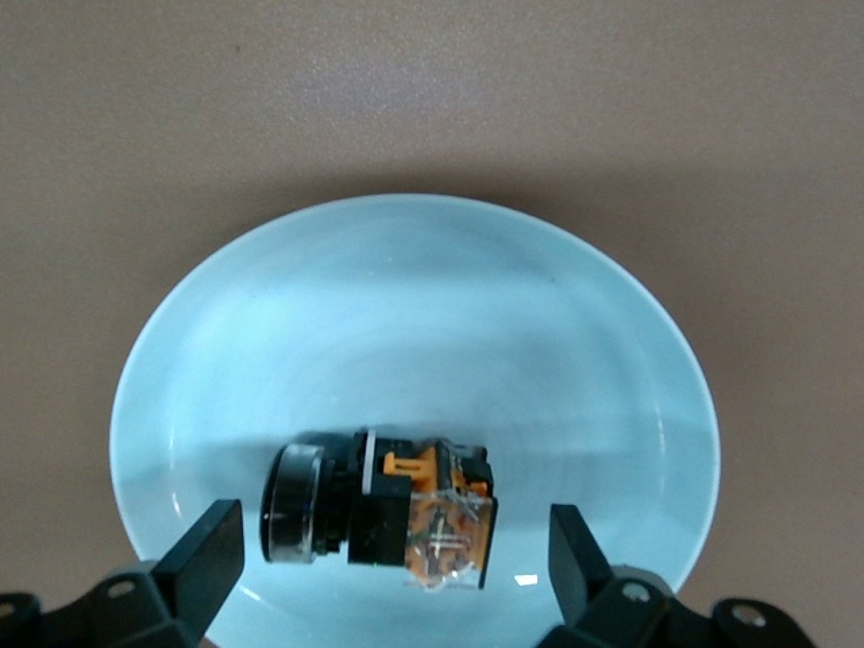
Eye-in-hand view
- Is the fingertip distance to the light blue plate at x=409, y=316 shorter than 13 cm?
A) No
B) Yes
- B)
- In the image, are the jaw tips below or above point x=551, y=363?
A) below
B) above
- A)
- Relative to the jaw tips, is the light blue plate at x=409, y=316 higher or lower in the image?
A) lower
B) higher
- B)
